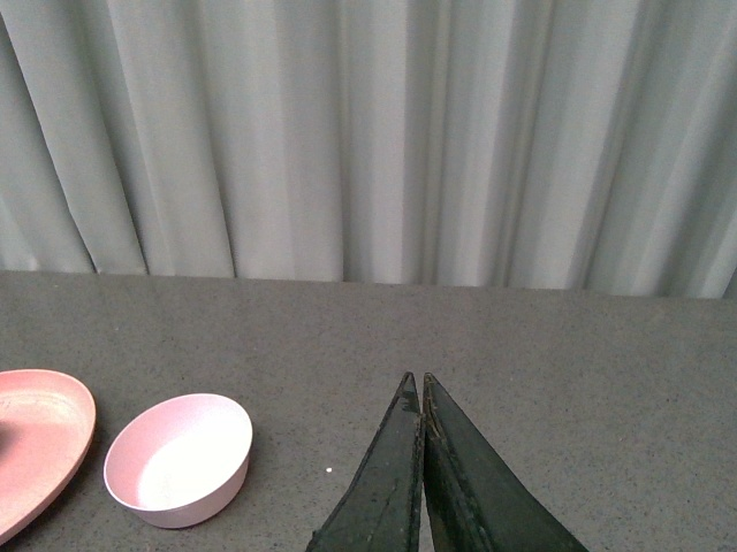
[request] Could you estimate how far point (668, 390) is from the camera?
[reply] 0.51 meters
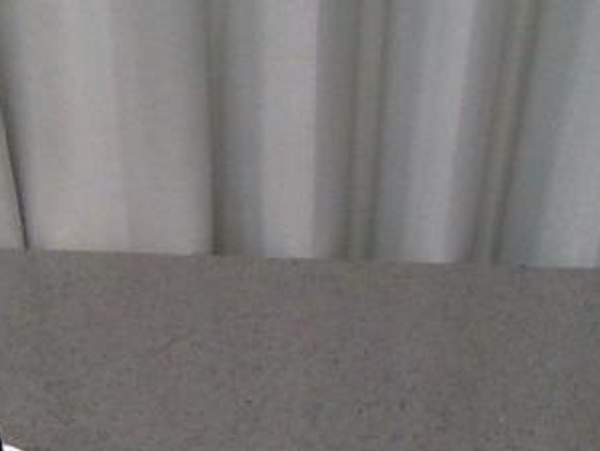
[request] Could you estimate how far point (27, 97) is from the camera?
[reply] 0.67 meters
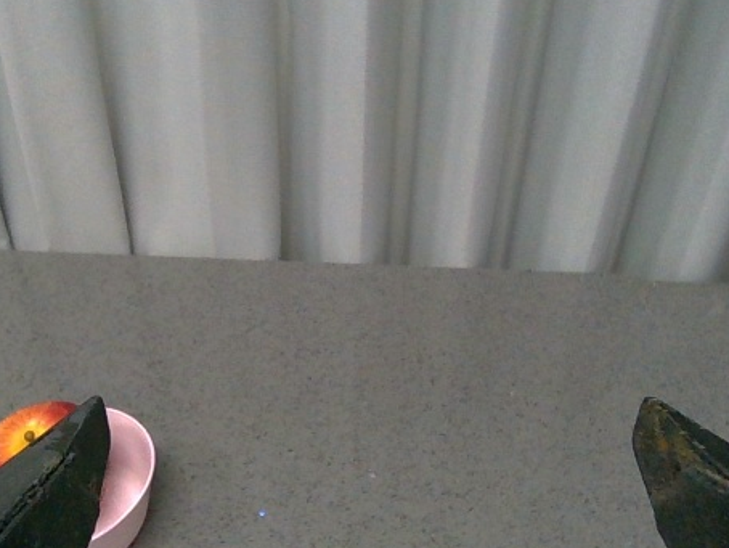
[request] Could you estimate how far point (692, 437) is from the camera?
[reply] 0.09 meters
